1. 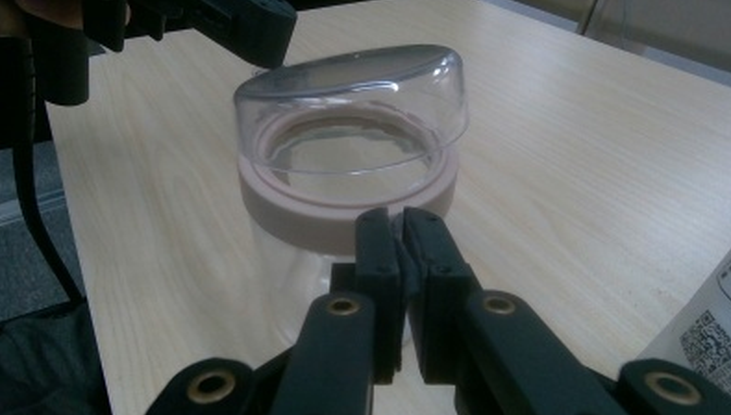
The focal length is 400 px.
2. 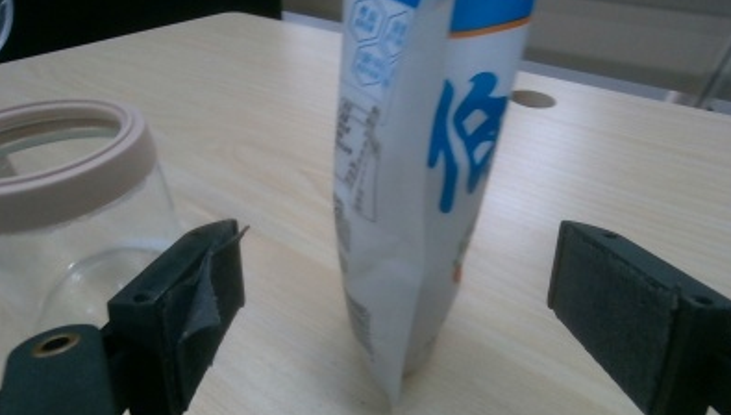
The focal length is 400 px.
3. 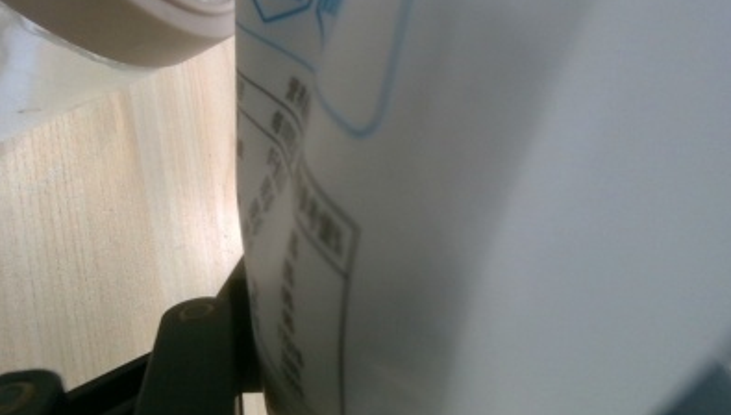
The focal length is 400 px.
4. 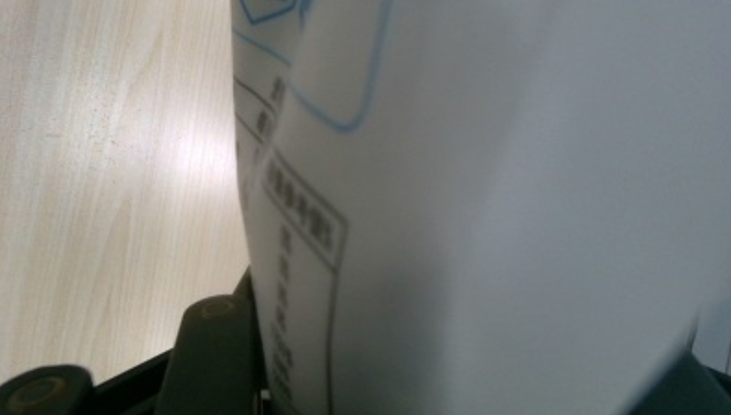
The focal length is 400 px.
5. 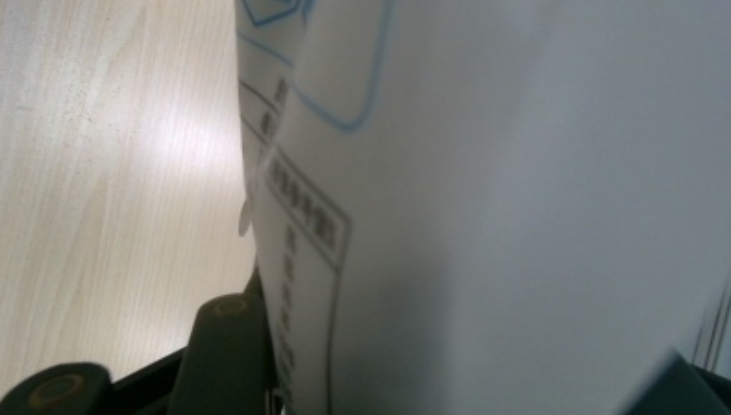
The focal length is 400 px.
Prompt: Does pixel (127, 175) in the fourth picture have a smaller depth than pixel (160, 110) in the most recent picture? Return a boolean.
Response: True

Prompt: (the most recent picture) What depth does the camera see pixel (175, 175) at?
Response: 239 millimetres

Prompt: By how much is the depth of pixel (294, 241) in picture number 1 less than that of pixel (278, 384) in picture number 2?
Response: 49 millimetres

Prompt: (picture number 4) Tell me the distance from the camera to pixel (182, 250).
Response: 243 millimetres

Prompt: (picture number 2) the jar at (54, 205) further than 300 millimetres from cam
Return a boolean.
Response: False

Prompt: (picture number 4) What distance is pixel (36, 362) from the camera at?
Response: 143 millimetres

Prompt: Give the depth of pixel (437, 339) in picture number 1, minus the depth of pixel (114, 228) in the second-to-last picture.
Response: -101 millimetres

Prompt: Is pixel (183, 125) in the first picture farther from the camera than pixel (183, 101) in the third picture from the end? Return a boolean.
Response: True

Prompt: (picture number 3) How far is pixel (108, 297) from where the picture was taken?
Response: 131 millimetres

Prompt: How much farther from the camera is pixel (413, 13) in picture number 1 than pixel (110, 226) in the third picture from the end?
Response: 409 millimetres

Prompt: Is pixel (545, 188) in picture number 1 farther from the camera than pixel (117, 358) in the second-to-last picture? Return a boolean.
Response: True

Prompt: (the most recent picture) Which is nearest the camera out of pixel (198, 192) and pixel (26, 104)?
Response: Pixel (26, 104)

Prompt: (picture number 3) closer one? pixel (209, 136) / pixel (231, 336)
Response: Pixel (231, 336)

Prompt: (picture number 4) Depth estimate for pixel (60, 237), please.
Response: 146 millimetres

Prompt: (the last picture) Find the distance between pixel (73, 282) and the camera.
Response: 165 millimetres

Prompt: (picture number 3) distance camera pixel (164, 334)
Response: 72 millimetres

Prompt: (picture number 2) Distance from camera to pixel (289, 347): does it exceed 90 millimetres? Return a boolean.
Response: True

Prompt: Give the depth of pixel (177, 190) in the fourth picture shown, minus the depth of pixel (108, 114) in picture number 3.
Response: 78 millimetres

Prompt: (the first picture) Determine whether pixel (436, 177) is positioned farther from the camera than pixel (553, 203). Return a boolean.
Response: False

